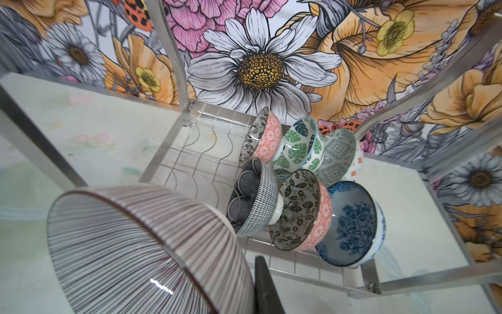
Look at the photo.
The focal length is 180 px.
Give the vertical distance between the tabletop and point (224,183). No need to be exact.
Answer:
0 mm.
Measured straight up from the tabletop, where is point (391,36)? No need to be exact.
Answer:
242 mm.
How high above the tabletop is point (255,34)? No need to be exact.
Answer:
191 mm.
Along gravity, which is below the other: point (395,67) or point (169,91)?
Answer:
Point (169,91).
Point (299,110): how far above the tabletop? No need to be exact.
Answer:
58 mm.
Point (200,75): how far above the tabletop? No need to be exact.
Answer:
84 mm.
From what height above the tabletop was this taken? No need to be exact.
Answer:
314 mm.
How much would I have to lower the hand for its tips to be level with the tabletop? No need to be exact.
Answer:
210 mm.
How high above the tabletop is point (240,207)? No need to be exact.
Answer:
41 mm.
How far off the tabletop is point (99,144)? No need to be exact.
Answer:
0 mm.
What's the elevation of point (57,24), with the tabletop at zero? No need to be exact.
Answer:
114 mm.
